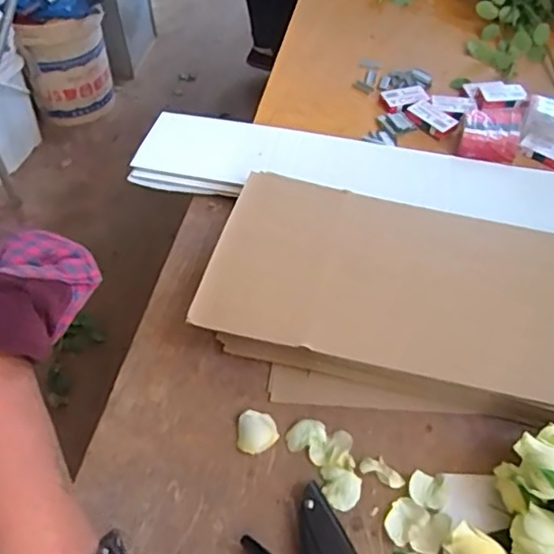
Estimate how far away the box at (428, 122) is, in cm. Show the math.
Edge pixels: (408, 106), (451, 132)
True size ~ 7.3 cm
Apparent size = sqrt((451 - 408)**2 + (132 - 106)**2) = 50 px
Focal length ~ 610 px
Distance = focal length * true size / apparent size = 610 * 7.3 / 50 = 89.1 cm
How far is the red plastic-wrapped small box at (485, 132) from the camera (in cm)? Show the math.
Edge pixels: (459, 136), (520, 136)
True size ~ 8.7 cm
Apparent size = 520 - 459 = 61 px
Distance = focal length * true size / apparent size = 610 * 8.7 / 61 = 87.0 cm
